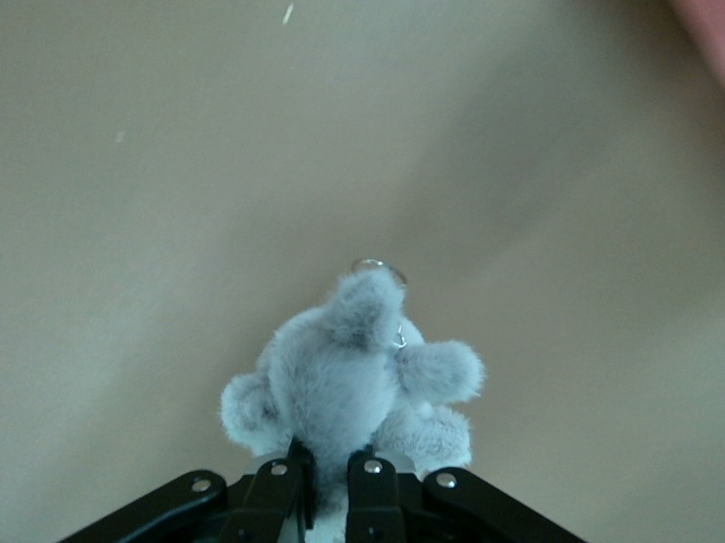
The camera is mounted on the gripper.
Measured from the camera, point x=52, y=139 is 27.8 centimetres away.
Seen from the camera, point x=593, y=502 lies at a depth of 39.1 centimetres.
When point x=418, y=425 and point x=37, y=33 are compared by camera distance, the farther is point x=37, y=33.
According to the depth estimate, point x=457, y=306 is 32.4 centimetres from the camera.
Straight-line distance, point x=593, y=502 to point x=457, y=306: 23.8 centimetres.
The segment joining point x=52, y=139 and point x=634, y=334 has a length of 43.4 centimetres.
